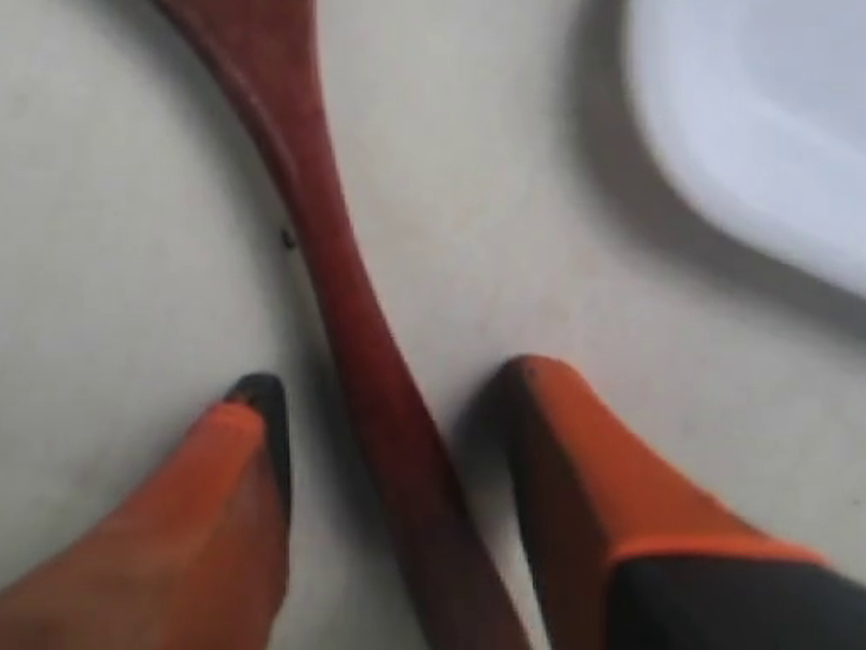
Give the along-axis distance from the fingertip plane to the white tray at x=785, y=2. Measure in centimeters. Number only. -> 1.6
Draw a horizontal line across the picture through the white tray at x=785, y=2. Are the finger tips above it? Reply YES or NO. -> NO.
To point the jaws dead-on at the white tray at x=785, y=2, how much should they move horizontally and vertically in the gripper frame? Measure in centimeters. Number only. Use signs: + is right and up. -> 5.2, 6.0
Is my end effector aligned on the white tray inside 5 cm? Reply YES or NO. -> NO.
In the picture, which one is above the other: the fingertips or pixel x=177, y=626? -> The fingertips.
